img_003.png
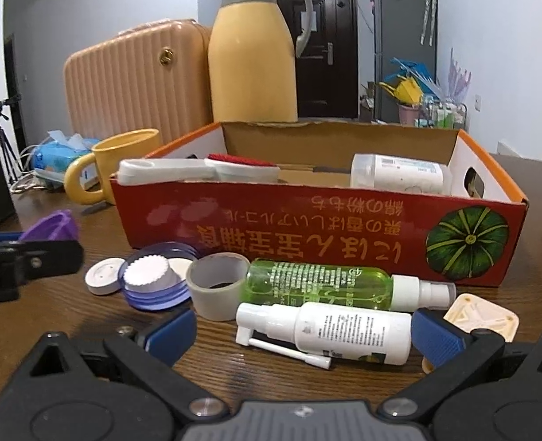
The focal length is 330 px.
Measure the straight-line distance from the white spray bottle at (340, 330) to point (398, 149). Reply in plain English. It's about 30 cm.
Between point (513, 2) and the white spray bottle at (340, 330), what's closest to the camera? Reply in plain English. The white spray bottle at (340, 330), by the look of it.
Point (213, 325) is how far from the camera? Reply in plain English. Close to 20 cm.
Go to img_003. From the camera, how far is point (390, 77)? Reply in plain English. I'd say 244 cm.
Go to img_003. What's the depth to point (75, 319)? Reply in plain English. Roughly 21 cm.
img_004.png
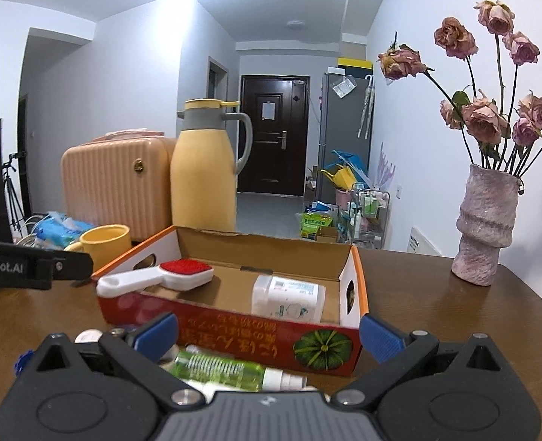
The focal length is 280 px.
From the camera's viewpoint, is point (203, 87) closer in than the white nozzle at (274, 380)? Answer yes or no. no
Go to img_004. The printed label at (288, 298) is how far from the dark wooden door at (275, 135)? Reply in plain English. About 455 cm apart.
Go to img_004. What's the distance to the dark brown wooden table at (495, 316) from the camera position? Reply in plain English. Around 35 cm.
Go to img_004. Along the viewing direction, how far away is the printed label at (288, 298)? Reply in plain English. Estimated at 30 cm.
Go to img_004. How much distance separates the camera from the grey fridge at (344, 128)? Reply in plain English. Roughly 284 cm.
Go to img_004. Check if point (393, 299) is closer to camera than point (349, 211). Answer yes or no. yes
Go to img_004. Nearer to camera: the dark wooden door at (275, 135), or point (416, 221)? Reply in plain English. That's point (416, 221).
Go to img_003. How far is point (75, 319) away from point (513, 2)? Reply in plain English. About 164 cm.
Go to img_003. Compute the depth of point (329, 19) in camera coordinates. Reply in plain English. The camera is 386 cm from point (329, 19).
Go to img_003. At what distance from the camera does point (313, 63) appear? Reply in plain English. Depth: 421 cm.
